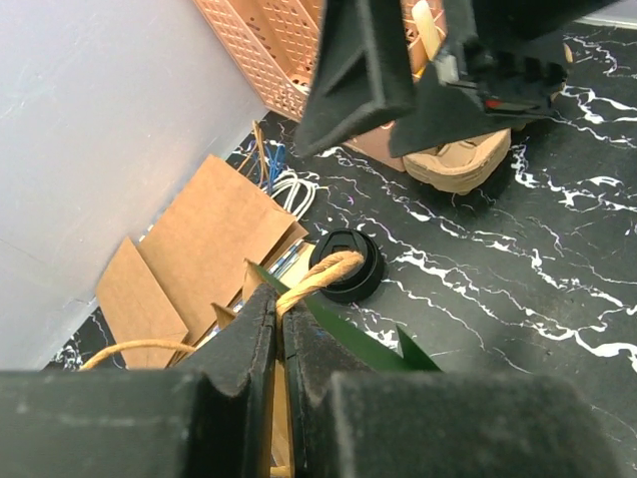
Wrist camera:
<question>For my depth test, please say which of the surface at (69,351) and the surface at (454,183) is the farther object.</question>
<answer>surface at (69,351)</answer>
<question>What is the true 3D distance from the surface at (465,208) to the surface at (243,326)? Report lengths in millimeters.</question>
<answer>475</answer>
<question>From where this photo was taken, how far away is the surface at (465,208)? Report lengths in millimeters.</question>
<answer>533</answer>
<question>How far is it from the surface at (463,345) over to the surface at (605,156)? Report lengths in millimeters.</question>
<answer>264</answer>
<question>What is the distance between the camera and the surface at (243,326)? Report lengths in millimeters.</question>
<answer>103</answer>
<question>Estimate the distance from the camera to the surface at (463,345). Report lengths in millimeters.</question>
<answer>458</answer>
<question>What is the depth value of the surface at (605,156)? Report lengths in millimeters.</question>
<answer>499</answer>
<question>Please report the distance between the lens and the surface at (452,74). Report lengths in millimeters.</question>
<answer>156</answer>
